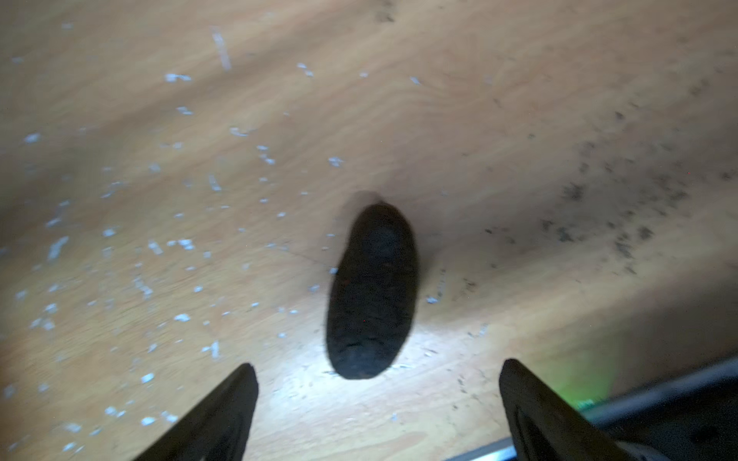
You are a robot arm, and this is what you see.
[request] Depth to the point at 81,441, please.
1: 187 mm 2: 305 mm 3: 498 mm
[reply] 1
[request] From the point at 79,124, how far is the point at 620,30?
1: 387 mm 2: 838 mm
[reply] 1
[request] Estimate how far from the lens the point at 110,430 is.
1: 131 mm 2: 186 mm
[reply] 2
[request] I'd like the distance from the camera to the point at 122,146.
1: 373 mm 2: 188 mm
[reply] 2
[request] Estimate how far from the lens the point at 466,157 is.
1: 356 mm 2: 717 mm 3: 176 mm
[reply] 3
